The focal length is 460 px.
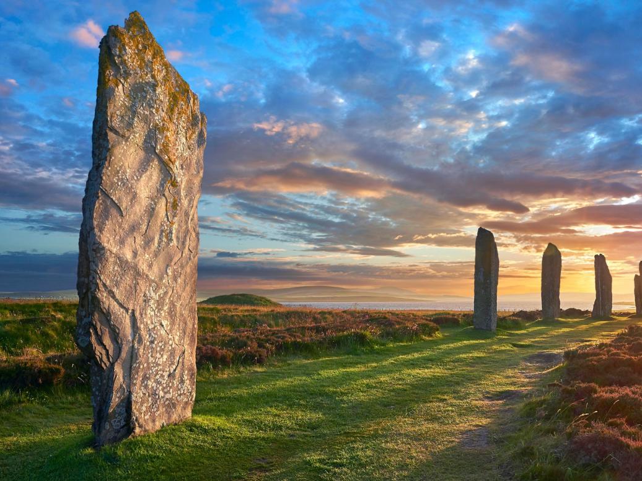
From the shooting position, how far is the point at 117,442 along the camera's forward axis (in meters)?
7.99

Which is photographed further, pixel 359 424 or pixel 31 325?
pixel 31 325

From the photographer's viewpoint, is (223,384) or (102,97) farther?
(223,384)

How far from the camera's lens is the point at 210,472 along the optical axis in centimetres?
746

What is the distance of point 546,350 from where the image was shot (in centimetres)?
1897

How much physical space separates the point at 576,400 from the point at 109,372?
28.0 ft

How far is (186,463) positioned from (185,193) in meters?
4.96

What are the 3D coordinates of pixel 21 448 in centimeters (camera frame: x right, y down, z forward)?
(-532, 372, 856)

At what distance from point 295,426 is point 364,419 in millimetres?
1491

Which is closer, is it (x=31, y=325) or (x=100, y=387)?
(x=100, y=387)

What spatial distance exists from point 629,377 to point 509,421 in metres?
3.45

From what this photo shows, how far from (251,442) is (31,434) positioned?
440 centimetres

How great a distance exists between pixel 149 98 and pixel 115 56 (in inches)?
33.6

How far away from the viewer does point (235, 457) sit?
7963 millimetres

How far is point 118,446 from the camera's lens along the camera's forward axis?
25.7 ft

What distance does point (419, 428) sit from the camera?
30.0 feet

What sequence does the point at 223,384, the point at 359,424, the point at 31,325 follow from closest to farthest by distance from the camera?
the point at 359,424 < the point at 223,384 < the point at 31,325

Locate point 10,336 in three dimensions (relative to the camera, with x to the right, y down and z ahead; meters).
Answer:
(-12.49, 3.88, 19.39)

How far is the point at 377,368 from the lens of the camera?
48.3 ft

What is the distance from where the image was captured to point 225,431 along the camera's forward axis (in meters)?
9.00

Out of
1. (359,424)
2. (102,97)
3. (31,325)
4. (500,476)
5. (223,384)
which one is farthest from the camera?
(31,325)

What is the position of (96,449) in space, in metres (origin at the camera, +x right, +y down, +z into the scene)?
(-3.73, 3.48, 7.93)

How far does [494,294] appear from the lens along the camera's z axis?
25102mm
